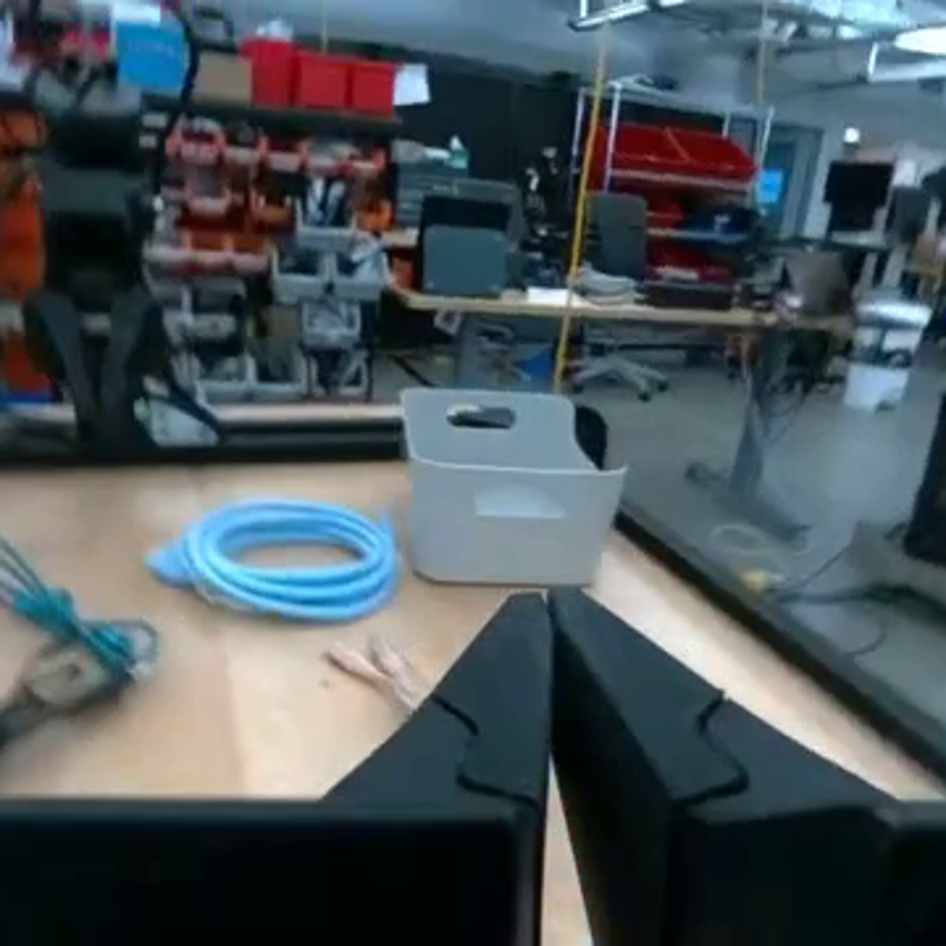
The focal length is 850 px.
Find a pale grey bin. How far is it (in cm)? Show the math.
Pixel: (516, 500)
Opposite edges: (413, 487), (621, 487)
Size in pixels = 621 - 413 = 208 px
Real size ≈ 12.8 cm
Depth = focal length · real size / size in pixels = 850 · 12.8 / 208 = 52.3 cm
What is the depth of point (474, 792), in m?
0.058
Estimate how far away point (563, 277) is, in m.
2.788
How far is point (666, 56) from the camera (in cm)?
487.5
